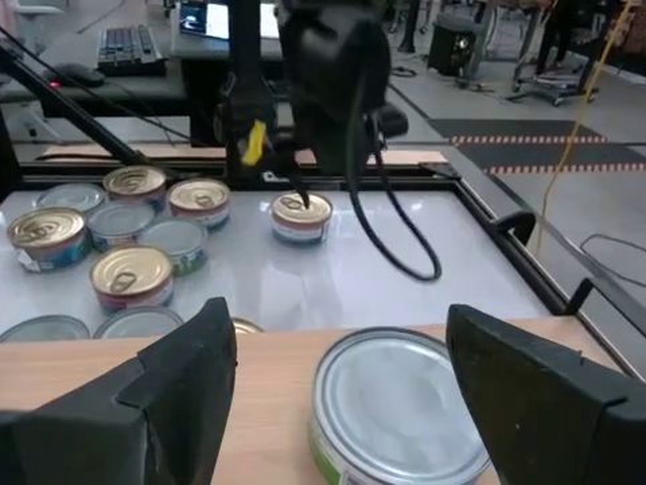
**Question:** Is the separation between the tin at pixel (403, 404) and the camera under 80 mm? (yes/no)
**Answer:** No

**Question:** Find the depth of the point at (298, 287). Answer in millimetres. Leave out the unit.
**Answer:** 545

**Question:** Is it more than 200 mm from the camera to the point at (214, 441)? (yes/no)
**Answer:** No

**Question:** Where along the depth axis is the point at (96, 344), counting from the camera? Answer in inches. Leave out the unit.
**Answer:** 9.8

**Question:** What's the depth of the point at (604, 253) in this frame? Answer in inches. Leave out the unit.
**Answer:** 93.8

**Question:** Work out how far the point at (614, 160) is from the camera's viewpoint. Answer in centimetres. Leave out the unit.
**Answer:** 349.2

